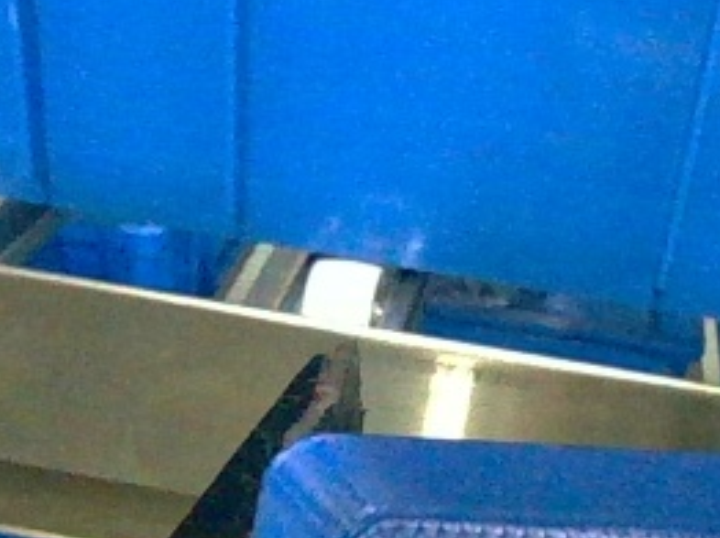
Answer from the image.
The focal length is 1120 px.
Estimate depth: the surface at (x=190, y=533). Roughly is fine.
The surface at (x=190, y=533) sits about 69 mm away.
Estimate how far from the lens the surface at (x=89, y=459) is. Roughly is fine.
325 mm or so.
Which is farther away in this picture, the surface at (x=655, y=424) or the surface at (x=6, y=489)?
The surface at (x=6, y=489) is deeper.
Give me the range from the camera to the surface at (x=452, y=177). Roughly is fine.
Roughly 324 mm from the viewpoint.
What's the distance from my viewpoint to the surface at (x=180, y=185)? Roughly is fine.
Looks like 344 mm.
